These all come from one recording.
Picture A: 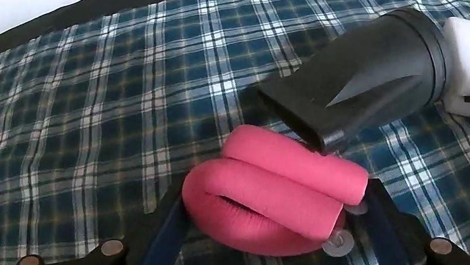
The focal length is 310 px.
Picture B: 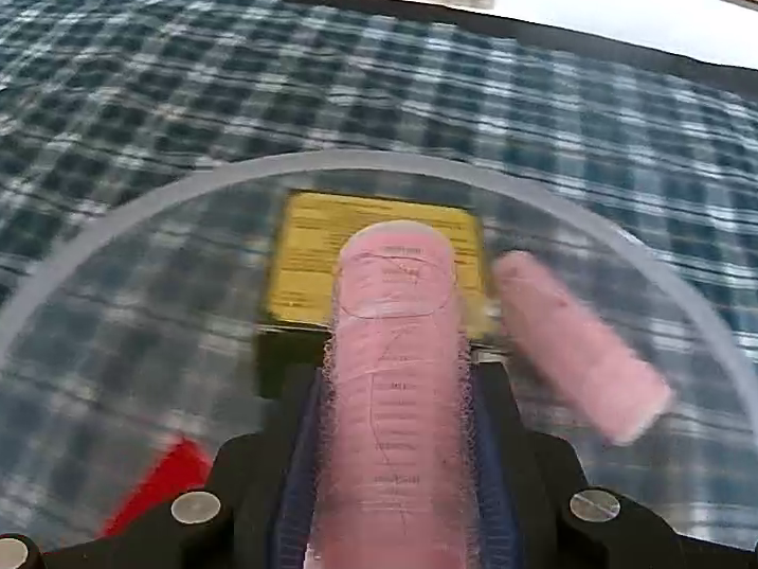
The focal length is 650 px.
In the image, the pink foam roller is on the right.
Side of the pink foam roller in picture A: right.
